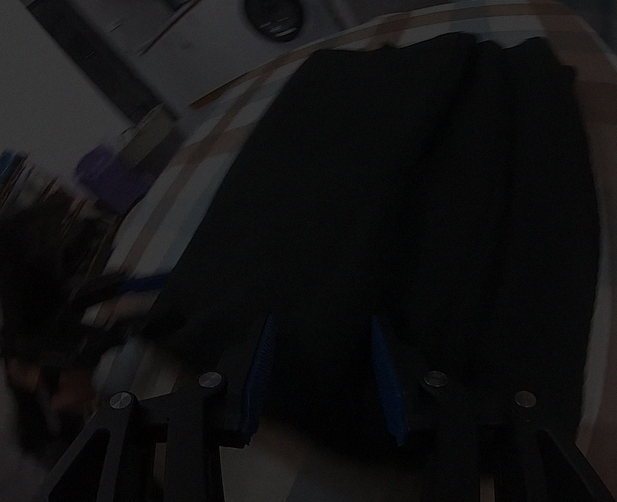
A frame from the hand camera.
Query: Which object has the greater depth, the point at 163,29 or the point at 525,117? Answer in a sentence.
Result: The point at 163,29 sits farther back.
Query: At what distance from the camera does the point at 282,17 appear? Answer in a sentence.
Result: It's about 190.0 cm away.
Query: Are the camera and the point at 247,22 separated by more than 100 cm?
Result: Yep.
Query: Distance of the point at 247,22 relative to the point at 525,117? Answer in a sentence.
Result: I get 265.3 cm.
